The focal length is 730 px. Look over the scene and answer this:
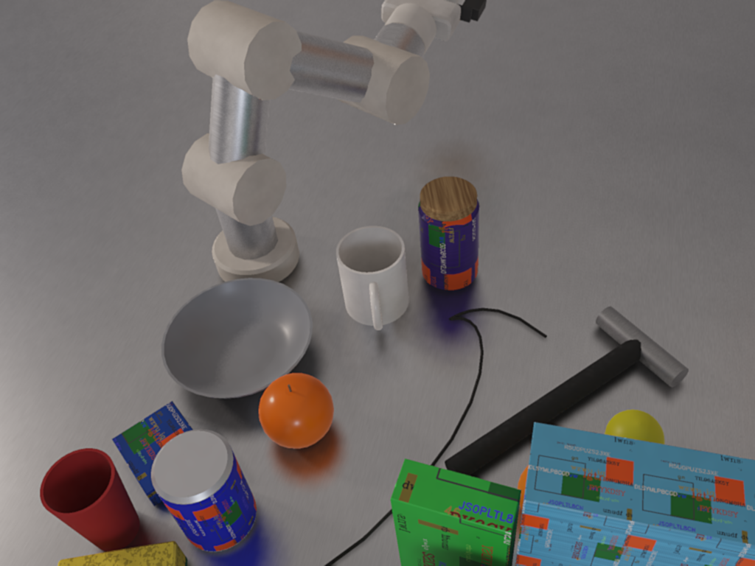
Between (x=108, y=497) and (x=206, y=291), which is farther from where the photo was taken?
(x=206, y=291)

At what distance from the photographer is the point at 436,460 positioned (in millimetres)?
751

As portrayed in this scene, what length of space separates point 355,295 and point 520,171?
1.168 feet

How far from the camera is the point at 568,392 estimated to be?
2.517 ft

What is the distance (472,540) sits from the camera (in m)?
0.571

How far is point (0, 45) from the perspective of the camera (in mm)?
1459

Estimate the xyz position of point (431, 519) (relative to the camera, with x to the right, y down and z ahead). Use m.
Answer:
(0.042, 0.185, 0.569)

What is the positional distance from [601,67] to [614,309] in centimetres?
55.4

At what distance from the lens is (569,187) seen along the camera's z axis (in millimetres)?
1022

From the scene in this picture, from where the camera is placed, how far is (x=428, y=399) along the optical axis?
80.6 cm

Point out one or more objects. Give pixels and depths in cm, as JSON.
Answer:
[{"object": "hammer", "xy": [573, 390], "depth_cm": 76.9}, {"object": "jar", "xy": [449, 232], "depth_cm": 83.2}]

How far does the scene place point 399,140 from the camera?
1.131 m

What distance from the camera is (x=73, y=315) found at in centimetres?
93.9

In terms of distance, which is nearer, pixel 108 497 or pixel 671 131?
pixel 108 497

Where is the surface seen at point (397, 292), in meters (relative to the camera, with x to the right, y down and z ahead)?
(0.023, 0.011, 0.855)

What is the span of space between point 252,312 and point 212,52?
0.310 metres

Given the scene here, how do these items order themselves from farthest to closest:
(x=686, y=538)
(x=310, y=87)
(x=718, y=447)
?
(x=310, y=87) > (x=718, y=447) > (x=686, y=538)

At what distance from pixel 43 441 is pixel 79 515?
0.207m
